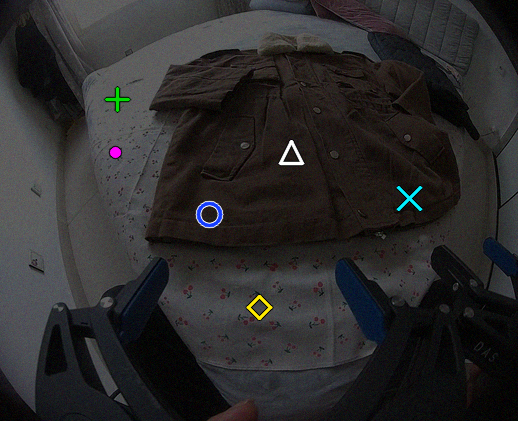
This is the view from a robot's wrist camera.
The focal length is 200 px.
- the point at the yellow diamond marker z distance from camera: 0.199 metres
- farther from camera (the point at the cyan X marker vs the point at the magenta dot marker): the point at the magenta dot marker
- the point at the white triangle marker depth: 0.287 metres
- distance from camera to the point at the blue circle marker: 0.250 metres
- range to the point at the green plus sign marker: 0.489 metres
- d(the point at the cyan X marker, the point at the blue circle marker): 0.301 metres
